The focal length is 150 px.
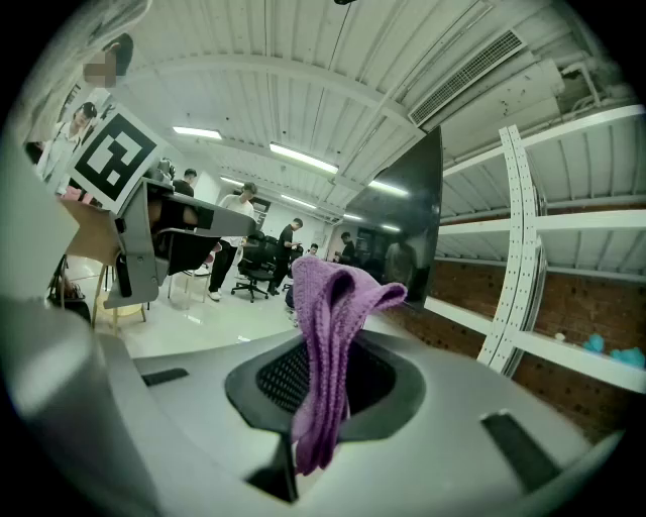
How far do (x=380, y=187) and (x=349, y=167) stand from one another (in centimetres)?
227.3

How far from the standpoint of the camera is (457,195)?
36.76 inches

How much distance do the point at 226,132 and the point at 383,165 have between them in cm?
319.1

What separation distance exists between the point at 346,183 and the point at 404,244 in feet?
9.96

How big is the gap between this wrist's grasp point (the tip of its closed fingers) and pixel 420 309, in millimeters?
435

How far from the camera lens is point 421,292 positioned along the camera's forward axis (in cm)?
41.7

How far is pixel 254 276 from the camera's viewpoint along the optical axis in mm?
2375

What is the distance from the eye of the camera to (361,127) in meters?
1.66

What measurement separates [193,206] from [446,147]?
2039 millimetres

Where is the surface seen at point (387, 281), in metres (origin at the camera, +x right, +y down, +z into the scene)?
(0.256, 0.099, 0.606)

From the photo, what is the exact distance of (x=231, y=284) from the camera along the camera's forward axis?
2.68m

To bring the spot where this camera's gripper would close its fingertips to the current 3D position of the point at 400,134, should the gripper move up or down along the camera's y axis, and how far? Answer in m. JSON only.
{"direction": "up", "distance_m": 1.632}

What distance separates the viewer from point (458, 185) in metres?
0.82

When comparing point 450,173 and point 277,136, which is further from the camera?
point 277,136

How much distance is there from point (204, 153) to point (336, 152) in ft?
13.02

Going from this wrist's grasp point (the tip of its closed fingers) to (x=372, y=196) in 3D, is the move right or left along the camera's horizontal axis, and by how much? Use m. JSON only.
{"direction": "right", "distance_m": 0.318}

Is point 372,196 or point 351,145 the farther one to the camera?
point 351,145

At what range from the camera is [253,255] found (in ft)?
8.81

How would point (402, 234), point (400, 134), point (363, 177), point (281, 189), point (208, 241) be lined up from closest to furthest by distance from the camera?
point (208, 241)
point (402, 234)
point (400, 134)
point (363, 177)
point (281, 189)

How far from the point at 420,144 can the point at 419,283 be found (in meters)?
0.60

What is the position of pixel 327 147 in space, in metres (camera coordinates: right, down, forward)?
(0.033, -1.894, 2.302)

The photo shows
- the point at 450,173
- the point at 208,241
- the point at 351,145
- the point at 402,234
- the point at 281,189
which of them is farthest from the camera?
the point at 281,189

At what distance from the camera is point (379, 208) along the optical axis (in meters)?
0.82

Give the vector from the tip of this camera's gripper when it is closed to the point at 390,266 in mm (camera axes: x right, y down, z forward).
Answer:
(277, -17, 503)

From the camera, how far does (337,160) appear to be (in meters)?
2.57

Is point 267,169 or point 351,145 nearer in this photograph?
point 351,145

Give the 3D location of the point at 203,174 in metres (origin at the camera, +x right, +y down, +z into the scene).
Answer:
(-3.659, -2.497, 3.499)
